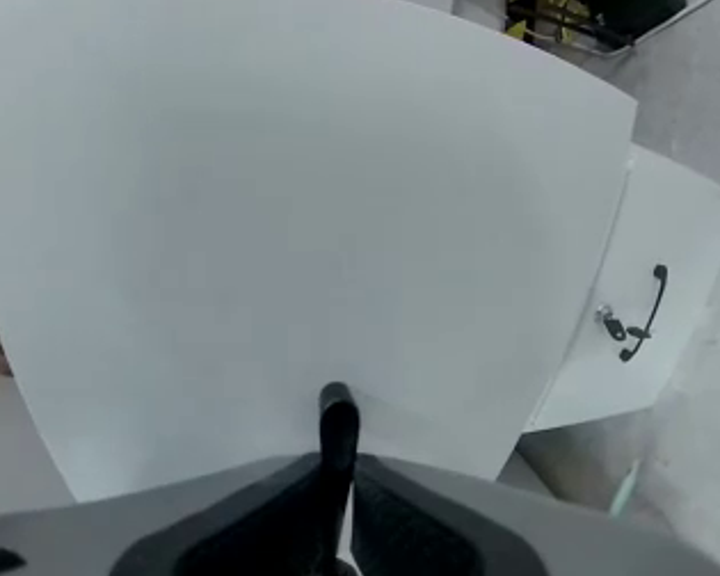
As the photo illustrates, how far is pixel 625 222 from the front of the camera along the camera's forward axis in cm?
27.5

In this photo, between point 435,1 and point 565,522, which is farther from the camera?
point 435,1

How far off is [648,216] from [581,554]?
1.153 ft

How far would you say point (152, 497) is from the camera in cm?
6.4

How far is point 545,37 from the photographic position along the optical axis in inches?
25.83

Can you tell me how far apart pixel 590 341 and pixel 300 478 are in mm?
349

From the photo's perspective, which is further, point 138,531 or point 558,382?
point 558,382

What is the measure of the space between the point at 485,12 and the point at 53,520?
39.51 inches

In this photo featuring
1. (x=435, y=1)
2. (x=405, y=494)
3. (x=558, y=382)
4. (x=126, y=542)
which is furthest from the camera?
(x=435, y=1)

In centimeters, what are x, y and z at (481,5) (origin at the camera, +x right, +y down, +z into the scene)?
(29.5, -66.1, 66.0)

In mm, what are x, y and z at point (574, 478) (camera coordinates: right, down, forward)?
(414, 362, 557)

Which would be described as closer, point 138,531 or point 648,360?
point 138,531

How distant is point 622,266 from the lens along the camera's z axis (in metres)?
0.294

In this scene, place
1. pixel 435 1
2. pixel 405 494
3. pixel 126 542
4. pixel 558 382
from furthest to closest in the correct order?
pixel 435 1, pixel 558 382, pixel 405 494, pixel 126 542

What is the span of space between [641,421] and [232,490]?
626mm

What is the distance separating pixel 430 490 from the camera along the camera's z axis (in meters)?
0.078

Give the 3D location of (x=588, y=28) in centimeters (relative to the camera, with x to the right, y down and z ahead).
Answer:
(43.8, -48.3, 49.6)

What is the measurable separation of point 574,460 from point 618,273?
1.519 feet

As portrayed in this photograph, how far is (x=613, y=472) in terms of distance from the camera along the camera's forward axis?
479mm

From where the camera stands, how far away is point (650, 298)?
0.322 metres

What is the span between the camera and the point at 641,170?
258mm

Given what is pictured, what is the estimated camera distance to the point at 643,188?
26.6 cm

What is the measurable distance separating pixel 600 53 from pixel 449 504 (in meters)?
0.817
